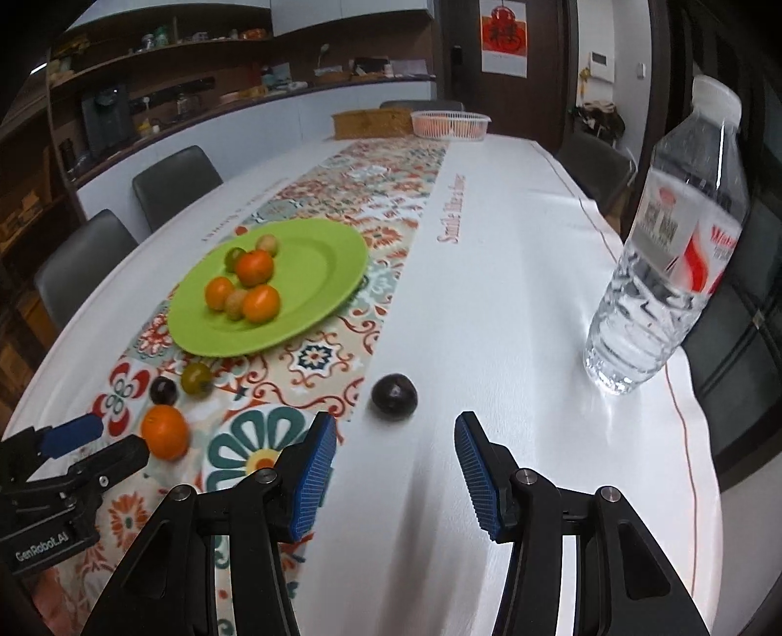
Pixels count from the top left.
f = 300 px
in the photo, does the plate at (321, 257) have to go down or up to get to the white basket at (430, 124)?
up
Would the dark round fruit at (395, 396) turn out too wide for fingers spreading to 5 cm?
No.
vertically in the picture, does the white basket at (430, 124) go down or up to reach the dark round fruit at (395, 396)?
down
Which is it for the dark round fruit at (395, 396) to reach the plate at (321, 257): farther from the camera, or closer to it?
farther
